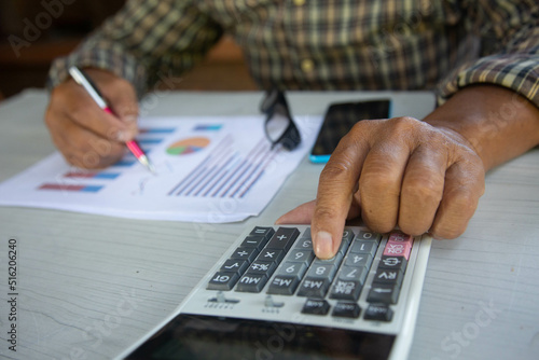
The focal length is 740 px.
Work out how long the calculator keypad is. (in inches) Leave out the unit.
=> 5.5
Could you figure out which of the black eyeglasses and the calculator keypad is farther away?
=> black eyeglasses
Between the black smartphone at (x=344, y=124) and the black eyeglasses at (x=279, y=121), what's the distance? (in inches) Leave out the unit.
=> 3.7
